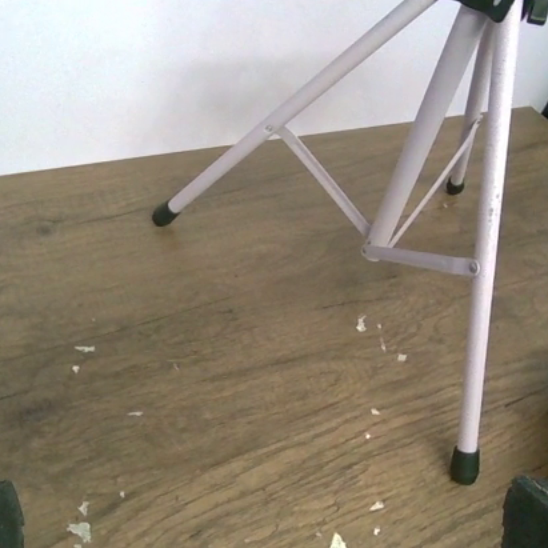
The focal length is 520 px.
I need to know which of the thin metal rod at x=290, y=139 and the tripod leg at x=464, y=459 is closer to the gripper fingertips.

Looks like the tripod leg.

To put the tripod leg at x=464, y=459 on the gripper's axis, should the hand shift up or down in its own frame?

Move down.

